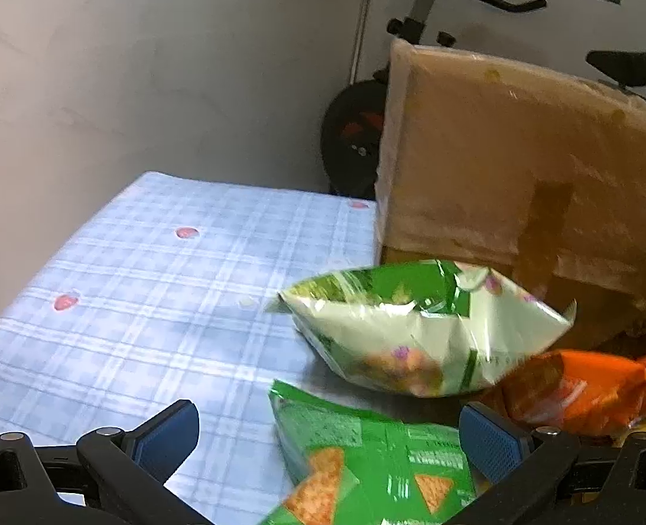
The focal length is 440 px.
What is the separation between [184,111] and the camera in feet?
3.639

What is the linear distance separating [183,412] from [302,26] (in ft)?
4.633

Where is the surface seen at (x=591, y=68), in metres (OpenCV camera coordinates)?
(0.772, -0.582, 1.021)

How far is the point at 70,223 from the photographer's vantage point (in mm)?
976

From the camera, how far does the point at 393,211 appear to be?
260 millimetres

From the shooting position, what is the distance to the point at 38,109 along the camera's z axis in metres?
0.797

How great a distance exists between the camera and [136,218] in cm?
50.5

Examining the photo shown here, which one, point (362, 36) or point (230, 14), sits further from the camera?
point (362, 36)

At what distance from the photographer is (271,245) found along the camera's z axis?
1.579 feet

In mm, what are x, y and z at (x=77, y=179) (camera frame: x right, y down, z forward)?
(-596, -213, 948)

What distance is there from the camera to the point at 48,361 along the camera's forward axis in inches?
11.47

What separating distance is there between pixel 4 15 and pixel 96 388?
87.6 cm

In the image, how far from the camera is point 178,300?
0.382 m

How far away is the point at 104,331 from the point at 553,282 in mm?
343

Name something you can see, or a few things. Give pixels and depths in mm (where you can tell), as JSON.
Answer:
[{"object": "orange bag", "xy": [580, 392], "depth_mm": 163}, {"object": "green chip bag", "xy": [367, 469]}, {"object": "checked tablecloth", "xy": [113, 286], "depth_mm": 386}, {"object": "pale green bag", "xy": [421, 333], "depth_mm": 199}]

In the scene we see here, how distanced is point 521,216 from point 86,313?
0.348 meters

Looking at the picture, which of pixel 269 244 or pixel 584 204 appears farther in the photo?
pixel 269 244

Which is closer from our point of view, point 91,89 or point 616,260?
point 616,260
